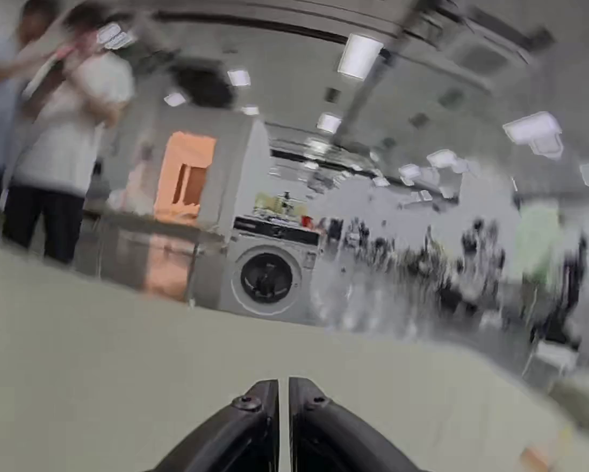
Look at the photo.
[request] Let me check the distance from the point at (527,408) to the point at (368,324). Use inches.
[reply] 100.5 in
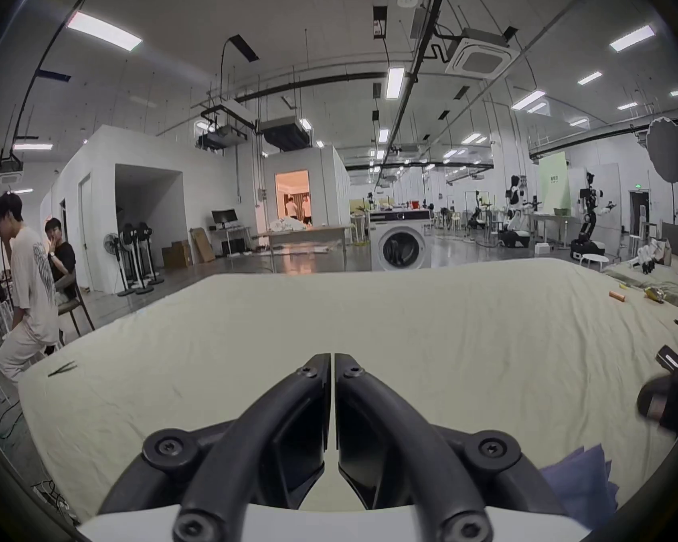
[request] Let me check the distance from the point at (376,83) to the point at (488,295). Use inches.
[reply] 303.6 in
